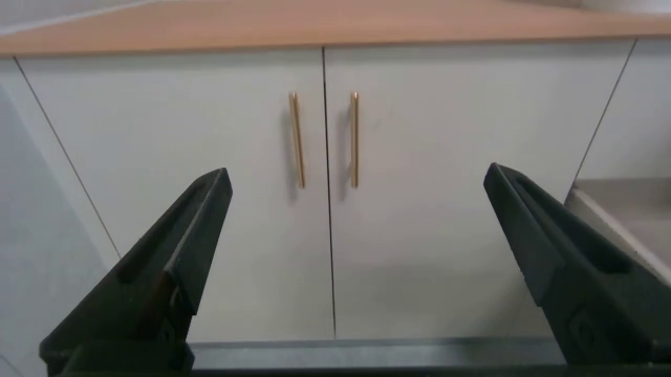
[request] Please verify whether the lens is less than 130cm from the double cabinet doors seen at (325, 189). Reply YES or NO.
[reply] YES.
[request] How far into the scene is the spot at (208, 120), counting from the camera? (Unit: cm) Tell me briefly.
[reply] Relative to the camera, the spot at (208, 120) sits at a depth of 46.4cm.
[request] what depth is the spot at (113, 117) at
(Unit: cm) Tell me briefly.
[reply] The camera sees the spot at (113, 117) at a depth of 46.5cm.
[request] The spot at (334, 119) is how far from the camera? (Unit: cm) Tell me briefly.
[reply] Along the camera's viewing axis, the spot at (334, 119) is 46.3cm out.
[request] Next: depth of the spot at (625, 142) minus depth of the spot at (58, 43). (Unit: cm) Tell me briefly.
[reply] Taking the spot at (58, 43) as the reference, the spot at (625, 142) is farther away by 8.4cm.
